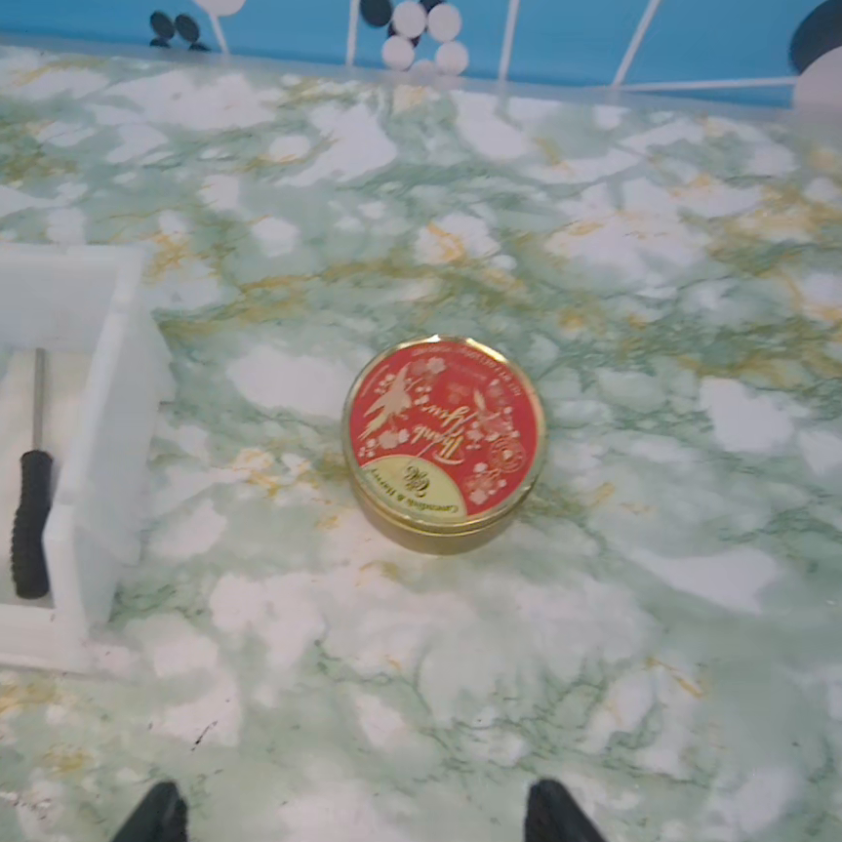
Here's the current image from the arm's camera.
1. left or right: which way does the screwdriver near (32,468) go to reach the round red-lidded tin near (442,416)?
right
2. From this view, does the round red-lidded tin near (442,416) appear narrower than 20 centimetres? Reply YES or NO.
YES
